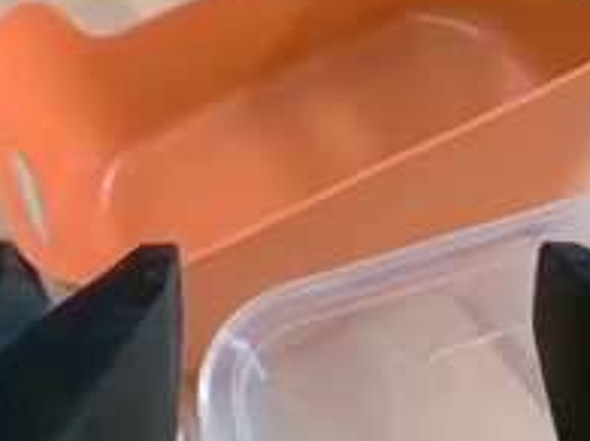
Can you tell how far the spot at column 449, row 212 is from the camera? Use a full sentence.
The image puts the spot at column 449, row 212 at a depth of 41.2 cm.
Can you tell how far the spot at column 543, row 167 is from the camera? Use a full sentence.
The image puts the spot at column 543, row 167 at a depth of 42.5 cm.
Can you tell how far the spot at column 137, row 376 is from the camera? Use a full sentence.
The image puts the spot at column 137, row 376 at a depth of 8.5 cm.
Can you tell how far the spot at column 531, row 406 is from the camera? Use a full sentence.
The image puts the spot at column 531, row 406 at a depth of 42.6 cm.
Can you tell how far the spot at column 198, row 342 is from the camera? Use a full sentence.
The image puts the spot at column 198, row 342 at a depth of 39.2 cm.
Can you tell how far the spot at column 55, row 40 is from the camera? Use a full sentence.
The image puts the spot at column 55, row 40 at a depth of 45.9 cm.
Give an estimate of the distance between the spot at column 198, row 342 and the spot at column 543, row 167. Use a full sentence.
The 3D distance between the spot at column 198, row 342 and the spot at column 543, row 167 comes to 16.5 cm.
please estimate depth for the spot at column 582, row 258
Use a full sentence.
The camera sees the spot at column 582, row 258 at a depth of 10.2 cm.
